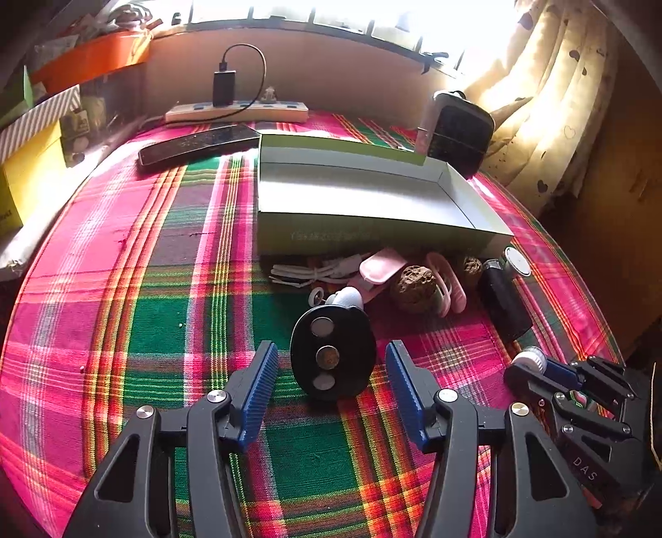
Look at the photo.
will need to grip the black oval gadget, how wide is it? ~40 mm
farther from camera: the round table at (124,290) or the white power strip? The white power strip
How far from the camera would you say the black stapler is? ~160 mm
